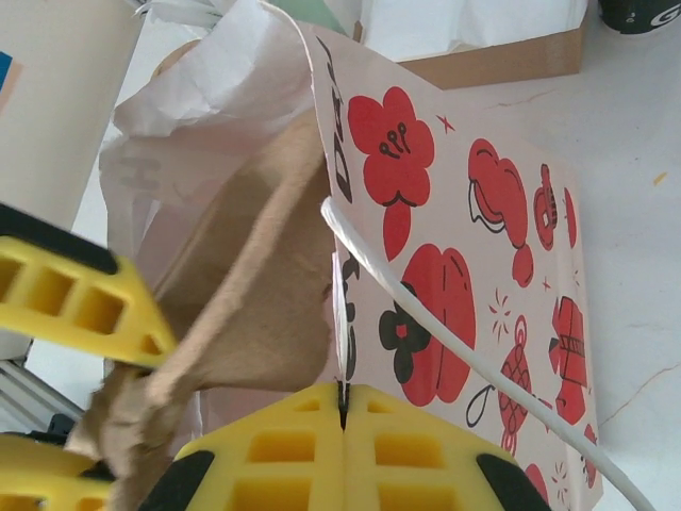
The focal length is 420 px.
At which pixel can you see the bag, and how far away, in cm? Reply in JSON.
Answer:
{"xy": [447, 213], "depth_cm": 16.3}

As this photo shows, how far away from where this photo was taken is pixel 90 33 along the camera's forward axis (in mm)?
757

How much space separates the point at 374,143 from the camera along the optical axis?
0.135 meters

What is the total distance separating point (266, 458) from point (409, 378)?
0.066 meters

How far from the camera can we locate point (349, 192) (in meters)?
0.121

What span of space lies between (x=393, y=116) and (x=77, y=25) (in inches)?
33.24

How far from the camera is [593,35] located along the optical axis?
368 millimetres

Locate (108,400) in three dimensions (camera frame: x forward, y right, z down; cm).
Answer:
(10.8, -6.0, 3.8)

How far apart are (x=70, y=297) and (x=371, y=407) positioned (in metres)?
0.079

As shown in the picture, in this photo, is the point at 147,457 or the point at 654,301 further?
the point at 654,301

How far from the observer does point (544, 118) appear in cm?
37.4

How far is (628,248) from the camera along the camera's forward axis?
32.2cm

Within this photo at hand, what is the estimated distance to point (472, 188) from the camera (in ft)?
0.587

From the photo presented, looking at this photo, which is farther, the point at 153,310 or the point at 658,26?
the point at 658,26

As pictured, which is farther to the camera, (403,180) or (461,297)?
(461,297)

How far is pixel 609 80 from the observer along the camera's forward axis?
0.355 metres

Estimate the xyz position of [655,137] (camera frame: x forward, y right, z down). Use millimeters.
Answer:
(329, 253, -94)

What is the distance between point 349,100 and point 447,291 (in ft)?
0.256
